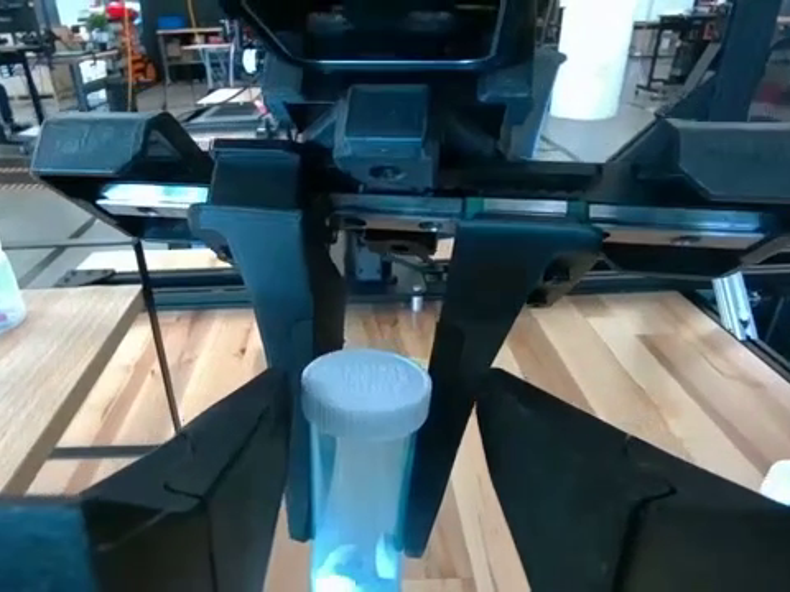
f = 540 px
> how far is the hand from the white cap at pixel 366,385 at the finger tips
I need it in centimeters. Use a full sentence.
The white cap at pixel 366,385 is located 0.6 cm from the end effector's fingertips.
